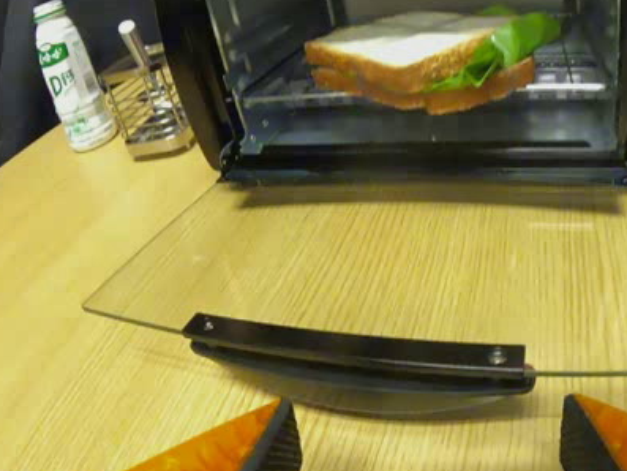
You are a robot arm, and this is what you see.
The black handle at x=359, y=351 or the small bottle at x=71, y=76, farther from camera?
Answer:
the small bottle
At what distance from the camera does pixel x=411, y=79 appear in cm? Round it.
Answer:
24cm
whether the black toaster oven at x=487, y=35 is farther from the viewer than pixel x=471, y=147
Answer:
no
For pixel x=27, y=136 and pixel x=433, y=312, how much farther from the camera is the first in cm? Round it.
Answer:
64cm
